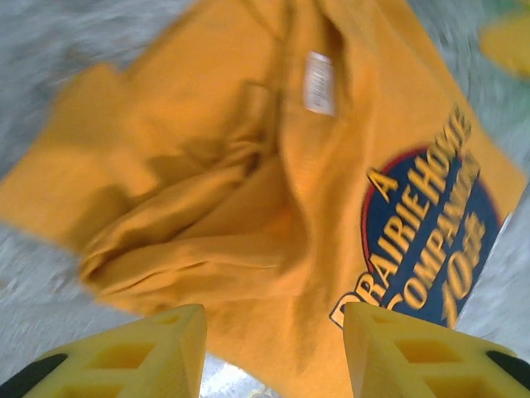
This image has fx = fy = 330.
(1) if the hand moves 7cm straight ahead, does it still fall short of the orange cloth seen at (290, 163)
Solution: yes
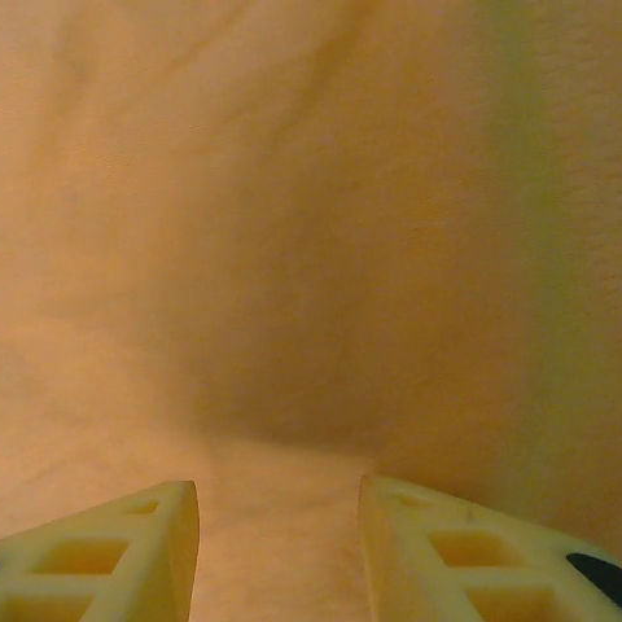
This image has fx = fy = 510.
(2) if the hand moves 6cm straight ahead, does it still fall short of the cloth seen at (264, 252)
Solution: no
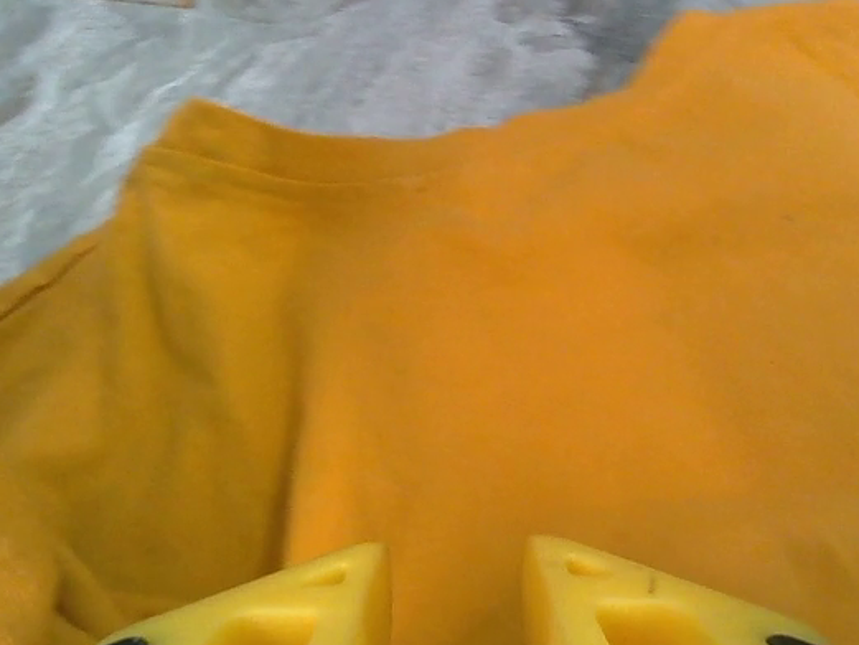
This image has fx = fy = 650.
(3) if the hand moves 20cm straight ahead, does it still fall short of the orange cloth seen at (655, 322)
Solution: no
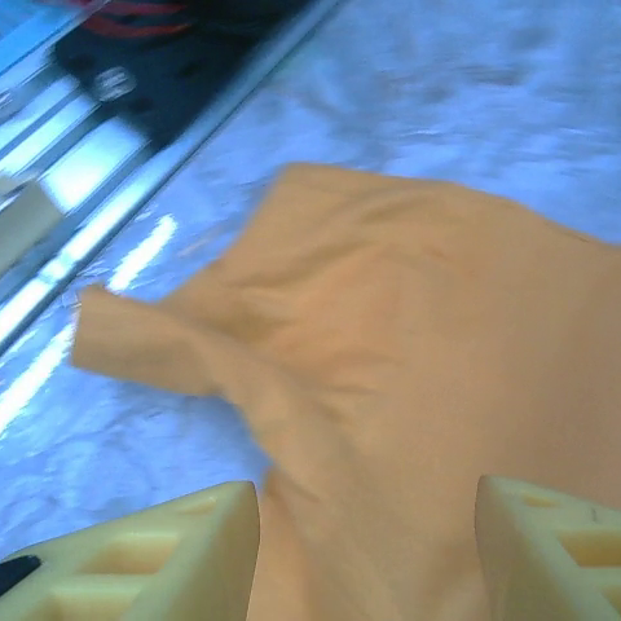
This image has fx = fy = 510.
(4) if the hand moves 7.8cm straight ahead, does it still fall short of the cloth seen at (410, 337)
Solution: yes
